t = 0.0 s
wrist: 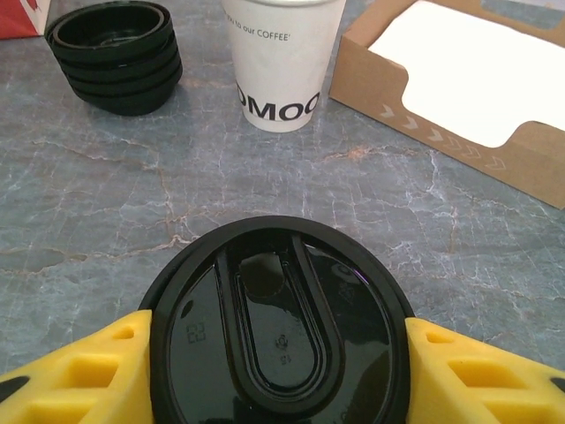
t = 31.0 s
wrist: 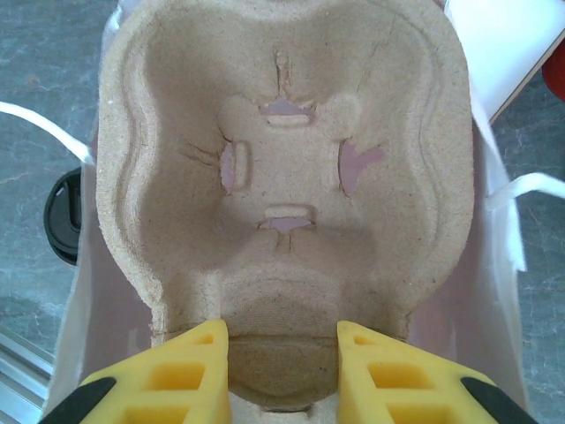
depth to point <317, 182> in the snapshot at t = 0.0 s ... 10 in
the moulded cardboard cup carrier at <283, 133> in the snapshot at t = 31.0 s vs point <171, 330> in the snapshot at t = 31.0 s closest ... Point <171, 330> in the snapshot at t = 31.0 s
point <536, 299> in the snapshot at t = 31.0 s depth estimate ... 12 in
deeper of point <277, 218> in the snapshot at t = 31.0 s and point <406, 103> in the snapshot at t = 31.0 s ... Point <277, 218> in the snapshot at t = 31.0 s
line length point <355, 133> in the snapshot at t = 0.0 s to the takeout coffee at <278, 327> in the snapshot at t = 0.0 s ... 9 in
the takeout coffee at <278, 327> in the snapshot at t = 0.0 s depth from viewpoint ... 4 in
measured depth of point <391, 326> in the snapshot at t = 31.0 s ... 4 in
